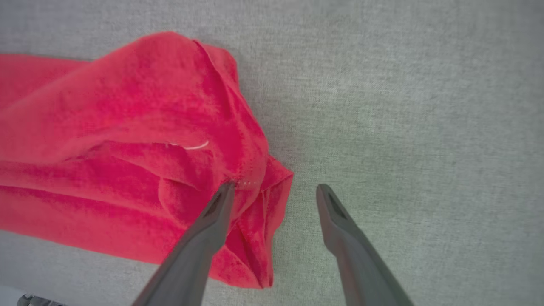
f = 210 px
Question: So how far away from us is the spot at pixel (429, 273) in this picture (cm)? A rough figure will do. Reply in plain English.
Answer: That's 13 cm.

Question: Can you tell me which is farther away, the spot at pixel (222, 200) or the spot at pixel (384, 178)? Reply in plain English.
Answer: The spot at pixel (384, 178), by depth.

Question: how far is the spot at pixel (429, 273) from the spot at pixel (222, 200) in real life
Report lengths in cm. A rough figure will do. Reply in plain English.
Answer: Looks like 14 cm.

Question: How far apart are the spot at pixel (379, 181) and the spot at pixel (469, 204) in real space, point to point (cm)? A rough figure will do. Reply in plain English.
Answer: I'd say 6 cm.

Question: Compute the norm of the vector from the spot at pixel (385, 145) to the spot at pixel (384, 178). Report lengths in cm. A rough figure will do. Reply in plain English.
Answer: About 2 cm, straight-line.

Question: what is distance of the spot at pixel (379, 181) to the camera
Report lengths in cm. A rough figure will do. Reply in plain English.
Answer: 13 cm or so.

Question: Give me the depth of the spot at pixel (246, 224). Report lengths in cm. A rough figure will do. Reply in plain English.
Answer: Depth: 12 cm.

